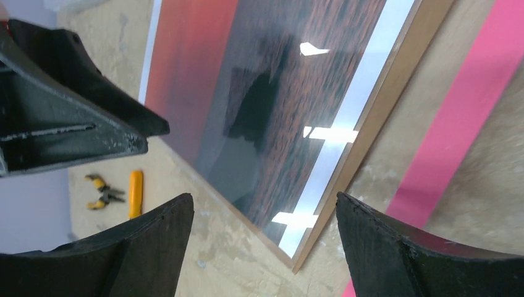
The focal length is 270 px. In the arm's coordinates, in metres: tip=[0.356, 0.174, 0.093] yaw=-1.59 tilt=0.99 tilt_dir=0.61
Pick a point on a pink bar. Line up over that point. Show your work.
Pink bar: at (492, 62)
Where the gripper would land: (325, 182)
Gap right in the picture ~ 0.094 m
Gap up in the picture ~ 0.072 m
Picture right, in the arm's axes = (cos(yaw), sin(yaw)) = (cos(-1.59), sin(-1.59)) = (-0.019, -1.000)
Picture up, in the arm's axes = (-sin(yaw), cos(yaw)) = (1.000, -0.019)
Move = gap right * picture right + gap up * picture up = 0.094 * (-0.019, -1.000) + 0.072 * (1.000, -0.019) = (0.070, -0.095) m
Goal = tip + move = (0.356, 0.174) + (0.070, -0.095) = (0.426, 0.079) m
Length of the move = sqrt(0.070**2 + (-0.095)**2) = 0.118 m
Lined up before the move (within 0.02 m)? 0.118 >= 0.02, so no
